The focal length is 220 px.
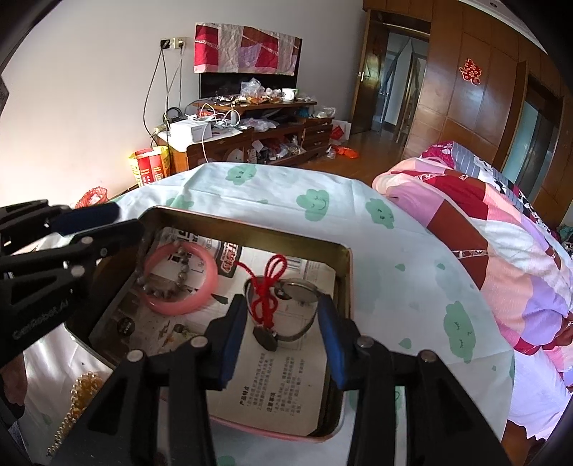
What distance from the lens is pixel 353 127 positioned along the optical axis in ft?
9.043

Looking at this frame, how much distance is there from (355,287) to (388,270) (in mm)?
47

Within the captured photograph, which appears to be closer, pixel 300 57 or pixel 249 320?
pixel 249 320

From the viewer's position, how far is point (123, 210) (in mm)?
235

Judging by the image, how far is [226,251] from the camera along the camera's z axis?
209 mm

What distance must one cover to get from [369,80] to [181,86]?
2.742 metres

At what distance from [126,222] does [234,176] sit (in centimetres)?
21.9

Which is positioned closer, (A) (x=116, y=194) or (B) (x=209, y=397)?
(B) (x=209, y=397)

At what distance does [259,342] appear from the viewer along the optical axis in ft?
0.487

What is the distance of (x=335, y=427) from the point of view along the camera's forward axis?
7.8 centimetres

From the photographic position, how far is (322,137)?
1.774 m

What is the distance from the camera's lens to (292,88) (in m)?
1.501

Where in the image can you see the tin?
(343, 271)

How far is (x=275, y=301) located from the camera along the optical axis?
0.585 ft

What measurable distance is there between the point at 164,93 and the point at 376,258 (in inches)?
57.54

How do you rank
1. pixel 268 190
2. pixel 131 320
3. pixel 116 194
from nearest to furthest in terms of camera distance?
pixel 131 320 → pixel 268 190 → pixel 116 194

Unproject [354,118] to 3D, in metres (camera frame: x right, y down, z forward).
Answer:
(1.051, -1.778, 2.609)

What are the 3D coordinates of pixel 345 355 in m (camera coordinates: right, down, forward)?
(0.025, 0.042, 0.073)
